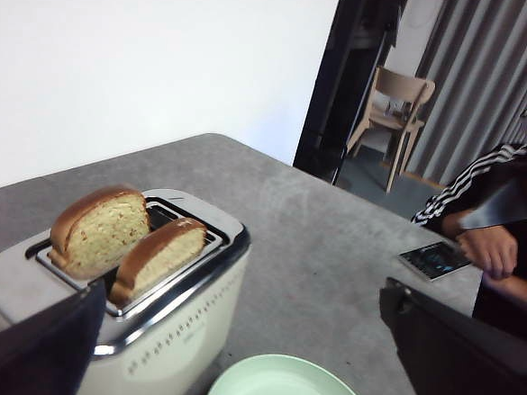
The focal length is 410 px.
**After exchanging the two side halves of this picture, would the right half contain the bread at (104, 225)? Answer in JSON.**
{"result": "yes"}

**Ranking the objects by how close they appear to the image's bottom edge, closest first, does the bread at (104, 225) rank above the toaster at (158, 342)? Answer in JSON.**
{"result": "no"}

